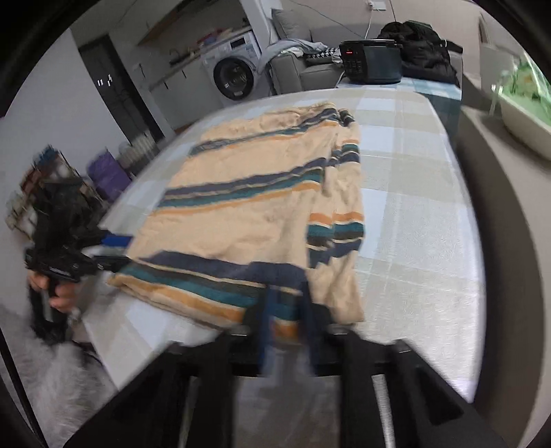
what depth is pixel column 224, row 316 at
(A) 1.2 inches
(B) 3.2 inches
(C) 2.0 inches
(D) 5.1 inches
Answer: D
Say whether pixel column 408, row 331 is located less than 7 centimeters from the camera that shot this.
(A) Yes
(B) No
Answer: B
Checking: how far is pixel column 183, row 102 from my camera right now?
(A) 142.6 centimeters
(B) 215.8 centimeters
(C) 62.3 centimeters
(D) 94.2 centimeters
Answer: B
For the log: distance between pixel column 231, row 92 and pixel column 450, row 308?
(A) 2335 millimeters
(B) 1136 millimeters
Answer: A
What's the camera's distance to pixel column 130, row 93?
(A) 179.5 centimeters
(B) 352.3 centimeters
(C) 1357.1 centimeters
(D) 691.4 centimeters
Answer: A
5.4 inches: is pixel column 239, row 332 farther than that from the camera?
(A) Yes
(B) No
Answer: B
